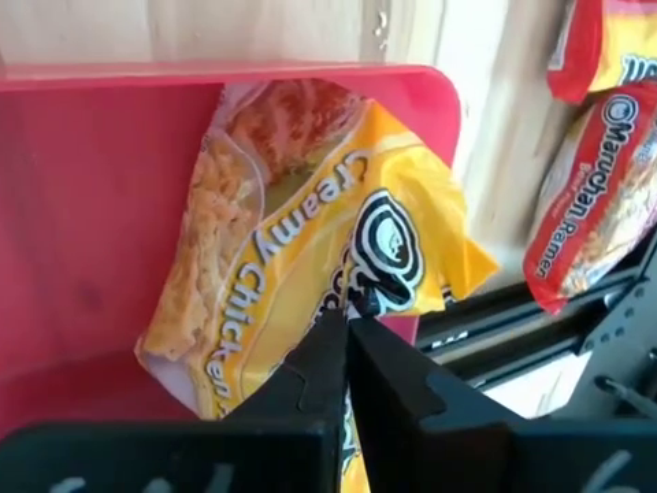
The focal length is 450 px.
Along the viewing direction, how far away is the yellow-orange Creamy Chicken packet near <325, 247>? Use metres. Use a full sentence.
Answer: The photo places the yellow-orange Creamy Chicken packet near <325, 247> at a depth of 0.112 meters.
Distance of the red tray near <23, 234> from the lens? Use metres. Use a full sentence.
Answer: From the lens, the red tray near <23, 234> is about 0.145 meters away.
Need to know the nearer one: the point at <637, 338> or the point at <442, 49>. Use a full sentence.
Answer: The point at <637, 338> and the point at <442, 49> differ in depth, and the closer of them is the point at <442, 49>.
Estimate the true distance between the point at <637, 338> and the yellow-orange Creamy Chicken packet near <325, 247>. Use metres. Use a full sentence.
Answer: The point at <637, 338> and the yellow-orange Creamy Chicken packet near <325, 247> sit about 3.253 meters from each other.
